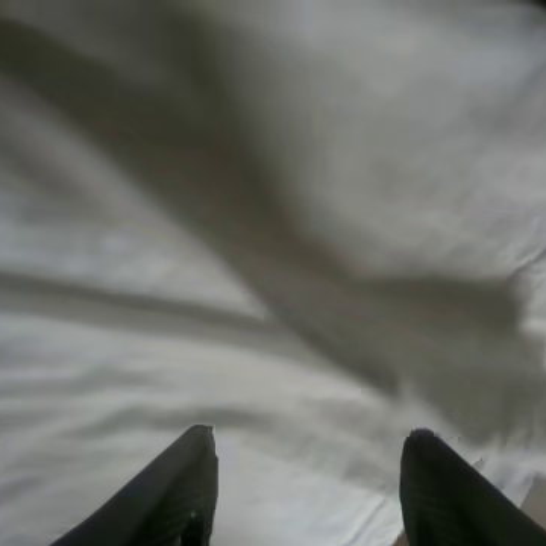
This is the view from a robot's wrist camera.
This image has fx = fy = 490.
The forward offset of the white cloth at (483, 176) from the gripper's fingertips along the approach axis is 1.3 inches.
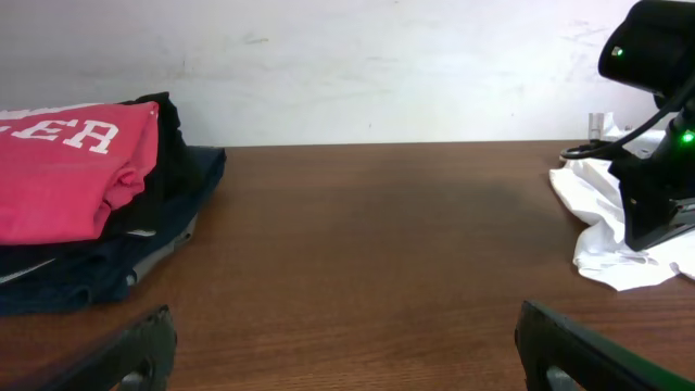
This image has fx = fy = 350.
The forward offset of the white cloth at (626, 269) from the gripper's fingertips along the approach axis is 8.8 inches.
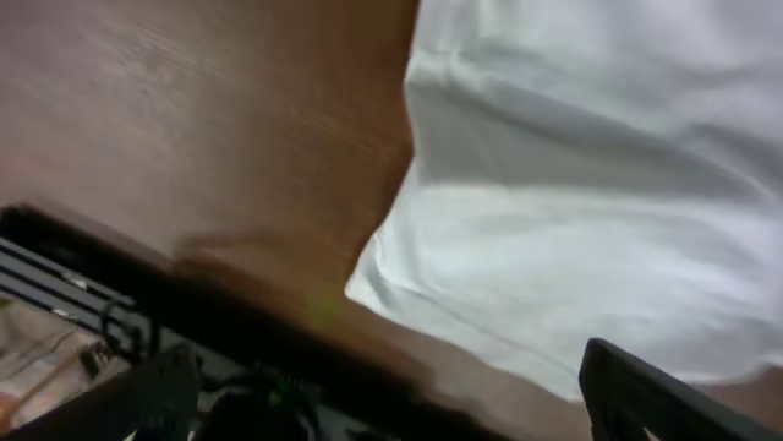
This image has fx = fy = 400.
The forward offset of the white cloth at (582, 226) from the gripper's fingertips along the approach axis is 3.2 inches.
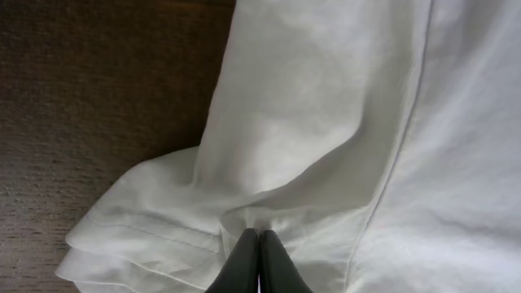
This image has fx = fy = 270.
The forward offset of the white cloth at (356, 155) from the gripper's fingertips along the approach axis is 0.8 inches.
